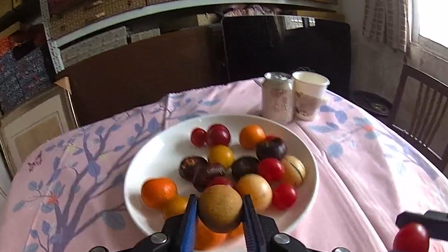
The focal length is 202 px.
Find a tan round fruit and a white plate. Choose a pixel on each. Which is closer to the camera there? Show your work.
Tan round fruit: pixel (221, 207), depth ≈ 10.8 cm
White plate: pixel (154, 165), depth ≈ 29.3 cm
Depths: 10.8 < 29.3
Closer: tan round fruit
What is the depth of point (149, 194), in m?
0.216
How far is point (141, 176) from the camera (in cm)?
26.8
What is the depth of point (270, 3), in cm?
101.3
